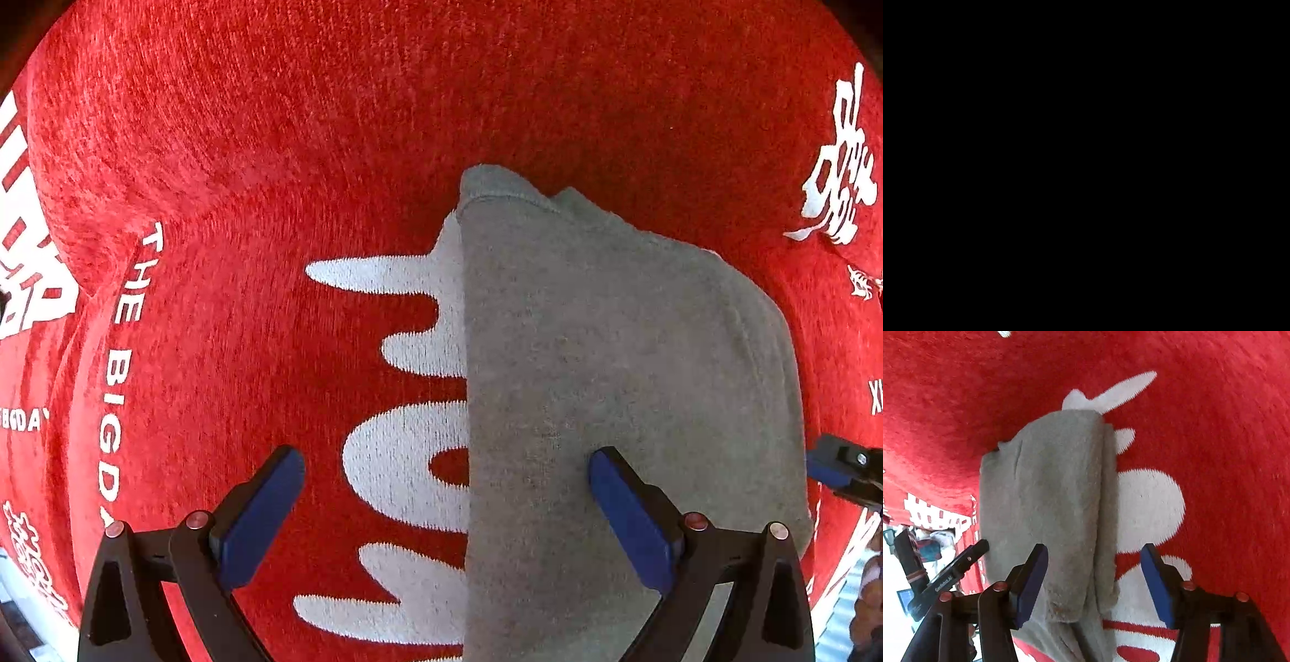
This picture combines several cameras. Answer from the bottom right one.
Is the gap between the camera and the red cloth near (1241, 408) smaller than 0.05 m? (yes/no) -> no
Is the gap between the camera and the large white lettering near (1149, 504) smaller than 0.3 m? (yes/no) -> yes
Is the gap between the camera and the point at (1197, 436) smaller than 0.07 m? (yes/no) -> no
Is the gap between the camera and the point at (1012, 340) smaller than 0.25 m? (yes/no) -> yes
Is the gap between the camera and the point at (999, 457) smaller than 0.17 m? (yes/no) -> no
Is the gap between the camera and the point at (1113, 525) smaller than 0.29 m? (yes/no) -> yes
